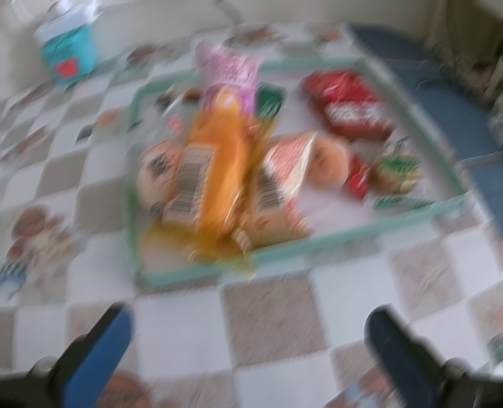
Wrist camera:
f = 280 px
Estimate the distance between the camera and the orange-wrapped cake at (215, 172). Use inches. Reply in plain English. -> It's roughly 6.4 in from the lens.
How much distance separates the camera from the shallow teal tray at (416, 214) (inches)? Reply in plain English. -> Around 7.8 in.
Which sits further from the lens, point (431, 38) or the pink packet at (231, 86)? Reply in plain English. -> My answer is point (431, 38).
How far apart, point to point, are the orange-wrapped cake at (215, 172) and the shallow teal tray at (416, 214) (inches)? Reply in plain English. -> Roughly 6.3 in.
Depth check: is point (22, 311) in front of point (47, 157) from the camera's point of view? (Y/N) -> Y
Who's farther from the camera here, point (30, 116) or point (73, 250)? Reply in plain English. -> Point (30, 116) is deeper.
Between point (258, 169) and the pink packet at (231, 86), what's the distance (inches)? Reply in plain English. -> Straight line: 3.2 in.
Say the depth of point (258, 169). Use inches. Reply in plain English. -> 7.7 in or so.
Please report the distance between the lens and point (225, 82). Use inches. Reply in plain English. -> About 8.6 in from the camera.
